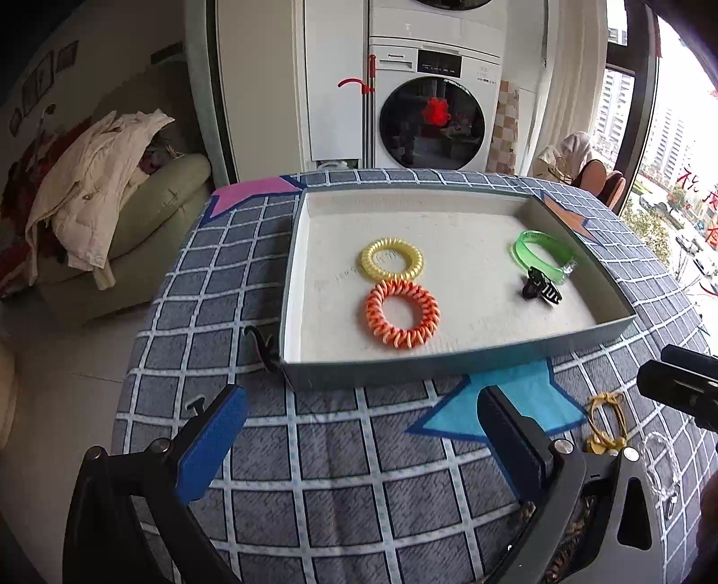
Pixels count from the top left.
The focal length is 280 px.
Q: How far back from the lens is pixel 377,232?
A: 0.270 metres
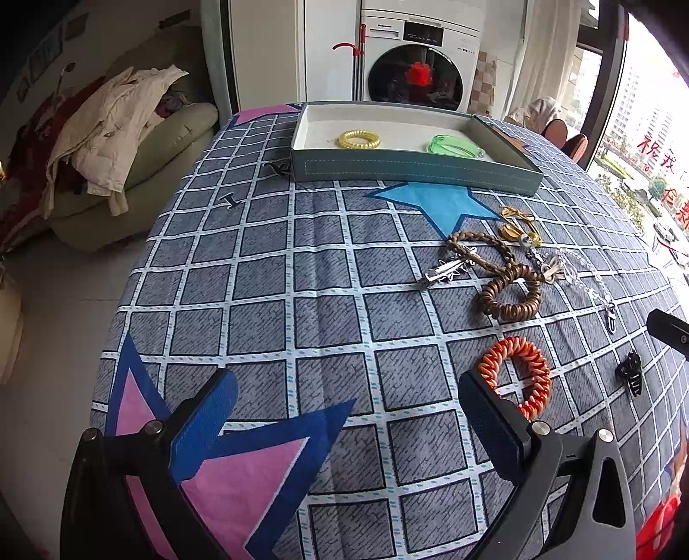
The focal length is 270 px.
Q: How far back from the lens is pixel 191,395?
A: 0.126 metres
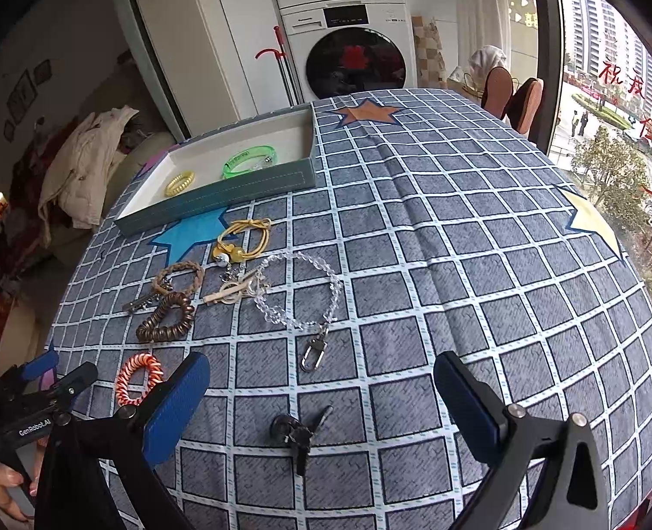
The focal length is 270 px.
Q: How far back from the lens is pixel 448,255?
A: 0.190 metres
